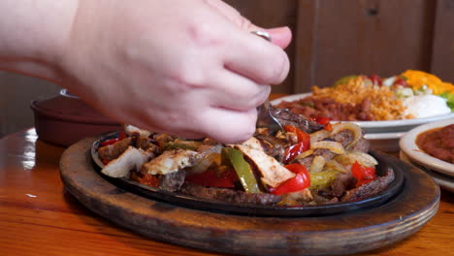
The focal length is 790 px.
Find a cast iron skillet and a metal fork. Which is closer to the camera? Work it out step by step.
Cast iron skillet: pixel (254, 208), depth ≈ 57.3 cm
Metal fork: pixel (265, 107), depth ≈ 72.0 cm
Comparison: 57.3 < 72.0
Closer to the camera: cast iron skillet
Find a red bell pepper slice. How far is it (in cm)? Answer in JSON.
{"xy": [213, 178], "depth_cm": 62.3}
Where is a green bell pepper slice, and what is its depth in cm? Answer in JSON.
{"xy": [243, 170], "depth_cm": 61.1}
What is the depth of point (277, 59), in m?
0.490
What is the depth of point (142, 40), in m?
0.454
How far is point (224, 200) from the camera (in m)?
0.589
